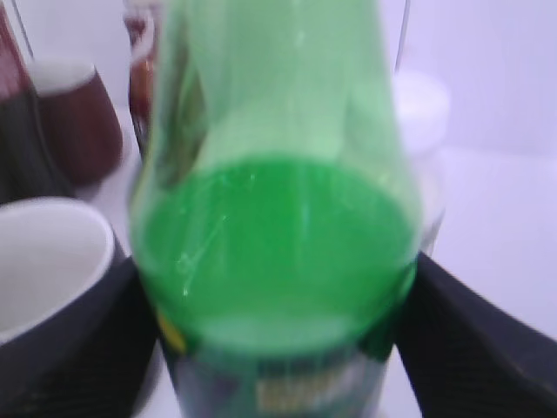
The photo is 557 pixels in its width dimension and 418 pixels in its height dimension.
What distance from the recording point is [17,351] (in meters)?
0.07

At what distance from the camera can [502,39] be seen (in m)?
0.32

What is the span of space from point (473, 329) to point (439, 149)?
0.29 meters

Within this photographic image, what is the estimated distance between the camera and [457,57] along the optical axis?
1.102ft

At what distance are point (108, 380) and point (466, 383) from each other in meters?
0.07

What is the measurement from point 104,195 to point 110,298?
25.0 cm

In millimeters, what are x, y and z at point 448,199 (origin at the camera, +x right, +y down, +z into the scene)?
(116, 5, 297)

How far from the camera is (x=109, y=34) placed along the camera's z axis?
429mm

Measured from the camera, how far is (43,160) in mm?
280

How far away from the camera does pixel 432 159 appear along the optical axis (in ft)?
1.09

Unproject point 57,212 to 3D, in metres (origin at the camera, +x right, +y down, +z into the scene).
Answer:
(-0.100, 0.008, 0.194)

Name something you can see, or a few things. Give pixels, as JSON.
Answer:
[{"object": "sprite", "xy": [279, 217]}]

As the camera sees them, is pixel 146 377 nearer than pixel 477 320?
No

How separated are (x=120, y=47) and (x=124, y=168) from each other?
0.15 meters

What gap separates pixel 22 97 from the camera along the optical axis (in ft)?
0.85

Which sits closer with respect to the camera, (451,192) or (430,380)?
(430,380)

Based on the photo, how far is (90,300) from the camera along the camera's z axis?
90 mm

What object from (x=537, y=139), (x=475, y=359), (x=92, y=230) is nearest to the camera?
(x=475, y=359)
